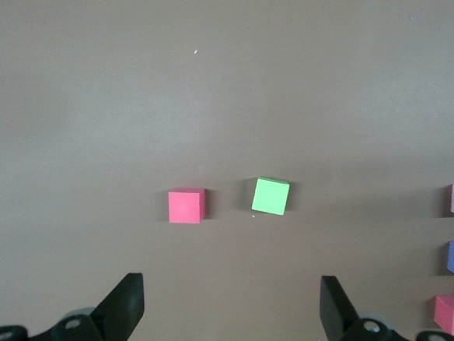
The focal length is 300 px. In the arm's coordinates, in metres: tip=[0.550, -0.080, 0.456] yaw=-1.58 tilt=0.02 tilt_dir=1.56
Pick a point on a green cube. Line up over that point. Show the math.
Green cube: pixel (270, 196)
Spot straight below the gripper: (252, 188)
Offset right in the image ≈ 0.037 m
Offset up in the image ≈ -0.009 m
Image right, in the arm's axes = (cos(yaw), sin(yaw)) = (cos(-1.58), sin(-1.58)) = (-0.009, -1.000)
Image up, in the arm's axes = (-sin(yaw), cos(yaw)) = (1.000, -0.009)
Move = offset right * image right + offset up * image up = 0.037 * (-0.009, -1.000) + (-0.009) * (1.000, -0.009) = (-0.009, -0.037) m
Target = tip + move = (0.550, -0.080) + (-0.009, -0.037) = (0.541, -0.117) m
Length of the move = sqrt((-0.009)^2 + (-0.037)^2) = 0.038 m
Already lined up (within 0.02 m)? 0.038 >= 0.02, so no
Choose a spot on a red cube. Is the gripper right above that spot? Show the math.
Red cube: pixel (186, 205)
Spot straight below the gripper: (252, 188)
Offset right in the image ≈ -0.122 m
Offset up in the image ≈ -0.024 m
Image right, in the arm's axes = (cos(yaw), sin(yaw)) = (cos(-1.58), sin(-1.58)) = (-0.009, -1.000)
Image up, in the arm's axes = (-sin(yaw), cos(yaw)) = (1.000, -0.009)
Move = offset right * image right + offset up * image up = -0.122 * (-0.009, -1.000) + (-0.024) * (1.000, -0.009) = (-0.023, 0.122) m
Target = tip + move = (0.550, -0.080) + (-0.023, 0.122) = (0.527, 0.042) m
Length of the move = sqrt((-0.023)^2 + 0.122^2) = 0.124 m
Lined up (within 0.02 m)? 0.124 >= 0.02, so no
